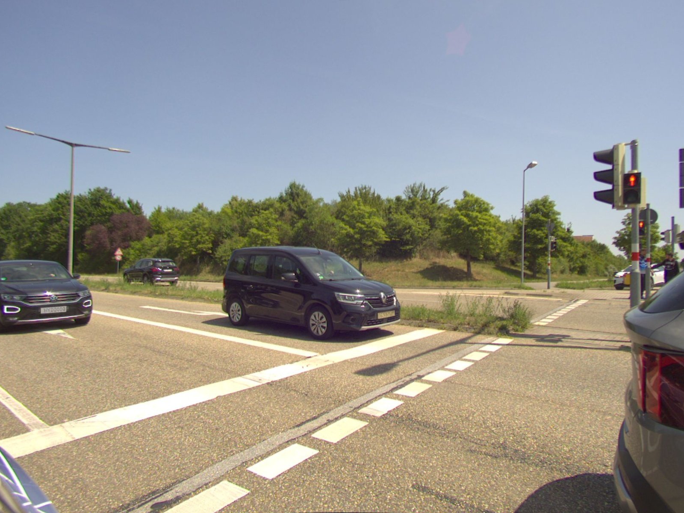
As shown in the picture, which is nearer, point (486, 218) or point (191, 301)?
point (191, 301)

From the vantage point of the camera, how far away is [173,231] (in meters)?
50.0

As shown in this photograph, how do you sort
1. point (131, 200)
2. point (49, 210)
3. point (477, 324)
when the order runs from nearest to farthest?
1. point (477, 324)
2. point (131, 200)
3. point (49, 210)

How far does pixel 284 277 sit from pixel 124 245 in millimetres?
56071

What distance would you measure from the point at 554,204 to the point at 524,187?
15.9m

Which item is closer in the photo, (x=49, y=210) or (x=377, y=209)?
(x=377, y=209)

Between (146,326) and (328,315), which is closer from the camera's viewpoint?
(328,315)

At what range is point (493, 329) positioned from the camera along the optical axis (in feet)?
27.7

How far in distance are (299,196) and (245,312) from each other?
41.1m

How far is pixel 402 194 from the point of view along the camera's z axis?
47833mm

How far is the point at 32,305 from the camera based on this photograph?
9133 millimetres

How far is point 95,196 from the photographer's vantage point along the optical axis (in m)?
67.5

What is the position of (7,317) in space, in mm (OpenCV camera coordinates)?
(-7075, 1252, 9098)

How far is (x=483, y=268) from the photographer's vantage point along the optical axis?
39.8 metres

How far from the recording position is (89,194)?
224ft

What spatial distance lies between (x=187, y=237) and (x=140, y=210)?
2373cm

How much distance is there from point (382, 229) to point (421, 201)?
31.8 feet

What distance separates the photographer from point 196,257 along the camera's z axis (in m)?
44.9

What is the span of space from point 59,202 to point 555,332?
269ft

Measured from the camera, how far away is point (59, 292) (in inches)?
382

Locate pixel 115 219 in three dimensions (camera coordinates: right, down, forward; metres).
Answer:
(-30.79, -4.90, 58.26)

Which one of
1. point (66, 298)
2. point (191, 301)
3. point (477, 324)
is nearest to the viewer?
point (477, 324)

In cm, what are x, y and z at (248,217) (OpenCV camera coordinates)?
(-1013, -411, 4629)
